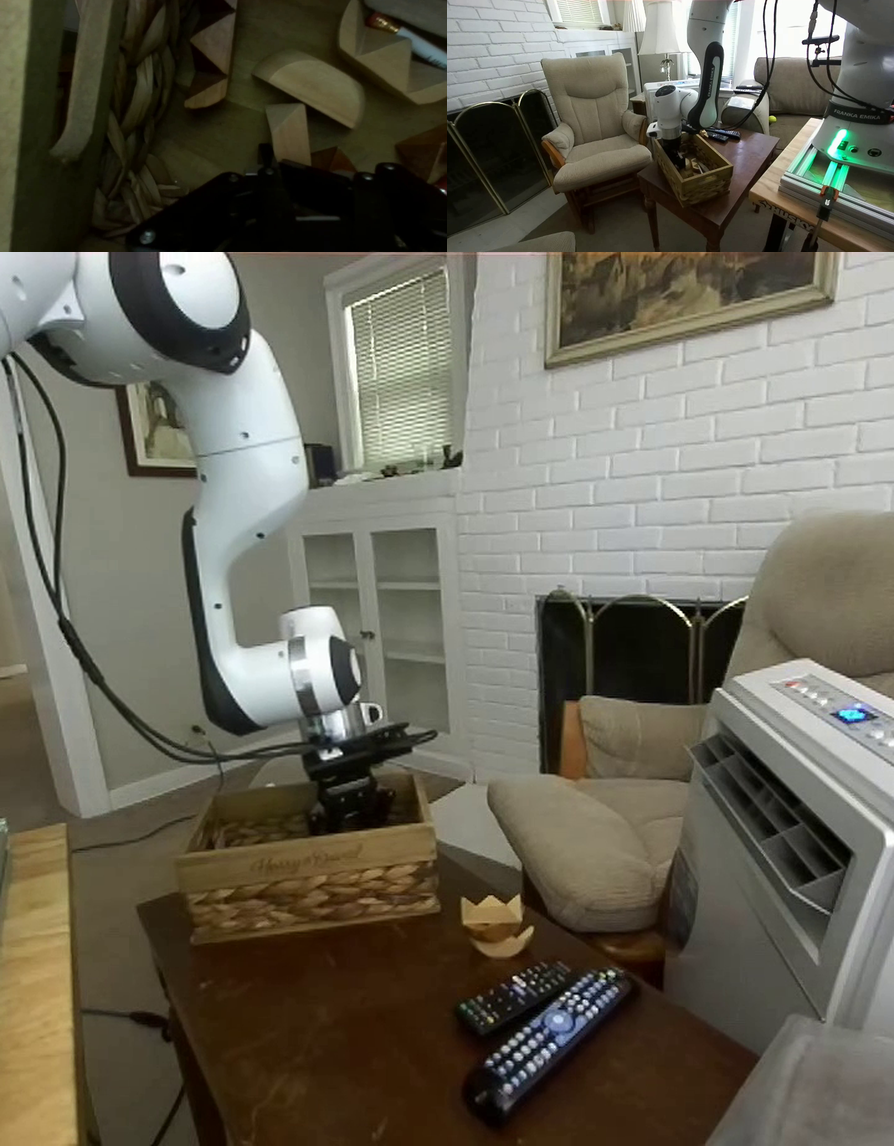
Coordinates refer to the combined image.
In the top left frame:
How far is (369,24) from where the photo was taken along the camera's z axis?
0.146 metres

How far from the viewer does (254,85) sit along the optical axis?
6.55 inches

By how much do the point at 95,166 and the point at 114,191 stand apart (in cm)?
2.0

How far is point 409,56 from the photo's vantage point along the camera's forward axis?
0.134 m

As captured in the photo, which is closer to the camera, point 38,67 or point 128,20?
point 38,67

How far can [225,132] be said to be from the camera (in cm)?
17.6

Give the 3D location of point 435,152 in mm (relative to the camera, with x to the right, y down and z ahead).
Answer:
(123, 15, 150)

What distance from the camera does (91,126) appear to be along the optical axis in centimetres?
9.8

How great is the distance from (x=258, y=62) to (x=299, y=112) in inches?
1.73

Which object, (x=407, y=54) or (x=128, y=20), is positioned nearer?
(x=128, y=20)

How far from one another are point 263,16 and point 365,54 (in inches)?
2.45

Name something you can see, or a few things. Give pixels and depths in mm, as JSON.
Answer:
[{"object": "white pencil-like stick", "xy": [419, 45], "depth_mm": 139}, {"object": "basket wall", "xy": [143, 88], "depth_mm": 122}, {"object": "pale narrow block", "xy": [289, 136], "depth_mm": 141}, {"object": "pale half-round block", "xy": [311, 88], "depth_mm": 139}]

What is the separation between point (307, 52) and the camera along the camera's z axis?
158 millimetres

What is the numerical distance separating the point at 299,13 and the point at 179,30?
7.4cm

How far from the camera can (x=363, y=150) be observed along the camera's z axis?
16.9cm

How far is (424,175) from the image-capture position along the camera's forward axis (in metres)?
0.157

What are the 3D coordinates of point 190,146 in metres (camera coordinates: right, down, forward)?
(-0.024, 0.013, 0.181)

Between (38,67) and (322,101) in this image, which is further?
(322,101)
